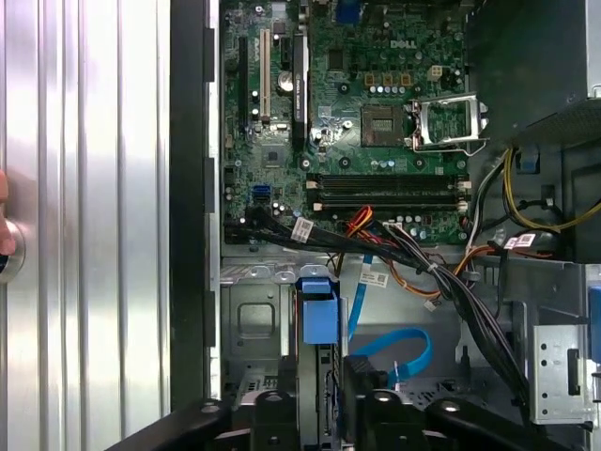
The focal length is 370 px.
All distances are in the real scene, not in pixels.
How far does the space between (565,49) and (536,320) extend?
0.193 m

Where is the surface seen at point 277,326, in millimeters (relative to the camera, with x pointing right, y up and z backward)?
(-21, -98, -379)

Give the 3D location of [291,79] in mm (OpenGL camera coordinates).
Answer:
(-7, 147, -365)

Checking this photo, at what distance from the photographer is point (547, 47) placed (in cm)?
27.2

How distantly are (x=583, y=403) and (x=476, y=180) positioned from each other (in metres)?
0.223

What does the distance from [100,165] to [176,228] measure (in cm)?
22.9

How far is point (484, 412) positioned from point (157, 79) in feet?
1.313

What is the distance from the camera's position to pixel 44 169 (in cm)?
37.7

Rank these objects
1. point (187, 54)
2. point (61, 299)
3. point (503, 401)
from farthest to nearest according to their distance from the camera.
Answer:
point (61, 299)
point (503, 401)
point (187, 54)

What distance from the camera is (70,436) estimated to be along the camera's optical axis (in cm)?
37.4

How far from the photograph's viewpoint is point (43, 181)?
37.7 centimetres

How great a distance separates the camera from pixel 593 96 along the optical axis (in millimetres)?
238

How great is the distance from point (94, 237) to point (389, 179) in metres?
0.303

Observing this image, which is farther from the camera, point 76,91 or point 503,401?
point 76,91

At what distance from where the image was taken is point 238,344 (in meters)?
0.376

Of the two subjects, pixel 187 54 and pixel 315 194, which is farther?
pixel 315 194

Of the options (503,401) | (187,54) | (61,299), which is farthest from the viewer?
(61,299)

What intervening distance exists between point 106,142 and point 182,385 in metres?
0.281

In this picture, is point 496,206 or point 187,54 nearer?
point 187,54

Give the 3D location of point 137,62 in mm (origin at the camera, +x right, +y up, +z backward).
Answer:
(-166, 173, -382)

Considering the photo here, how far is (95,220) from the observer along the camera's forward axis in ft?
1.243

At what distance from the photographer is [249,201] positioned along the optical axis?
1.197ft

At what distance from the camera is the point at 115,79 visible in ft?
1.249
